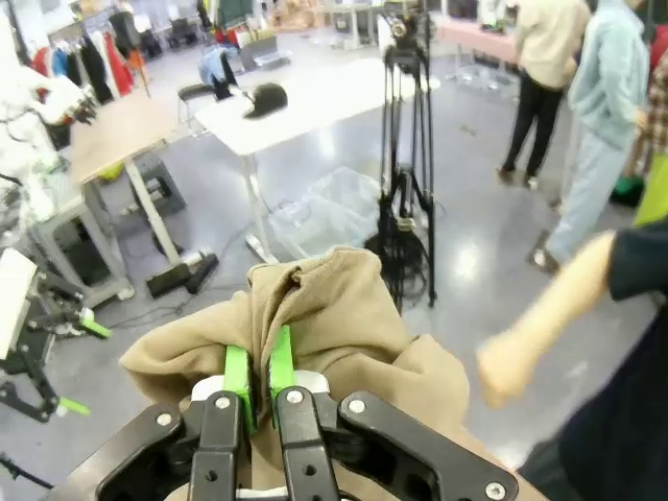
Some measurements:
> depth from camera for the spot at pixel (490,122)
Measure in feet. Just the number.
11.0
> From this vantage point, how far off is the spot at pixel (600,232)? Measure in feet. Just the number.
7.0
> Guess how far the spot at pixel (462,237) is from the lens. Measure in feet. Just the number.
7.4
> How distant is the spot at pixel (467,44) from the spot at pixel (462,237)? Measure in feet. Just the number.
9.3
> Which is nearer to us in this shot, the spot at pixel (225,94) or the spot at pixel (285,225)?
spot at pixel (285,225)
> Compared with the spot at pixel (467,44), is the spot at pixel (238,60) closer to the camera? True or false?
false
